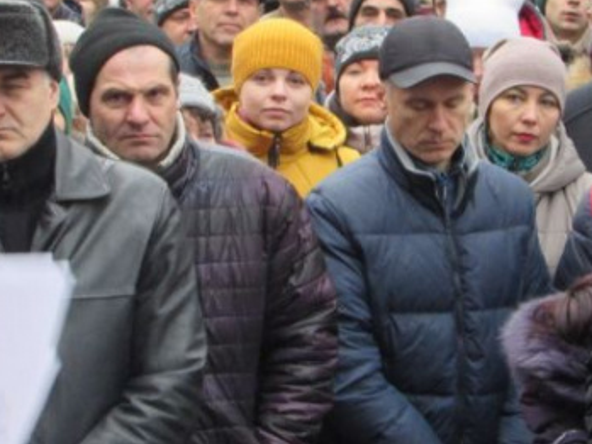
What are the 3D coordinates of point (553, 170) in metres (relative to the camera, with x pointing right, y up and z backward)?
(0.83, 0.17, -5.65)

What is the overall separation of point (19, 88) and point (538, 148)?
2.30 m

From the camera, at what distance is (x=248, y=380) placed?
458 cm

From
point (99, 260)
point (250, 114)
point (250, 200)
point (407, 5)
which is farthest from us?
point (407, 5)

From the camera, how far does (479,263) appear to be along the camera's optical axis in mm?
4953

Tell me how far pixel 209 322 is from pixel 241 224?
0.27 m

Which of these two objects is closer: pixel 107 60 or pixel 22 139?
pixel 22 139

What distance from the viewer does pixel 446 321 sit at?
4915 millimetres

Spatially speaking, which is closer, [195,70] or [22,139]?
[22,139]

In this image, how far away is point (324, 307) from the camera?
4680 millimetres

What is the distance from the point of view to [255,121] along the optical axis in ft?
19.3

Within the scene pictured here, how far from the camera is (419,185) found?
16.4ft

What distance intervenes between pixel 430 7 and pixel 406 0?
1.05m

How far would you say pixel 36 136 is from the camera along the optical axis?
3927 millimetres

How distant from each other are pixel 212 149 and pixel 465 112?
2.77ft

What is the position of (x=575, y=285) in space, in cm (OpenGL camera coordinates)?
(72, -16, -448)

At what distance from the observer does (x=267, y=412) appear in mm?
4591

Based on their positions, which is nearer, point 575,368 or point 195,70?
point 575,368

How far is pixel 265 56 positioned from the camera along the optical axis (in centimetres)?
588

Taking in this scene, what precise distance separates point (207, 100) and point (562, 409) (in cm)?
187

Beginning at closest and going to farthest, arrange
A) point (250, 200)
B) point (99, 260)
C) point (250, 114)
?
point (99, 260) → point (250, 200) → point (250, 114)

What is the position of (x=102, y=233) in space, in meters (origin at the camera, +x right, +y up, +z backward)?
(-0.42, -0.02, -3.88)

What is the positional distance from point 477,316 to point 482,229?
0.25 meters
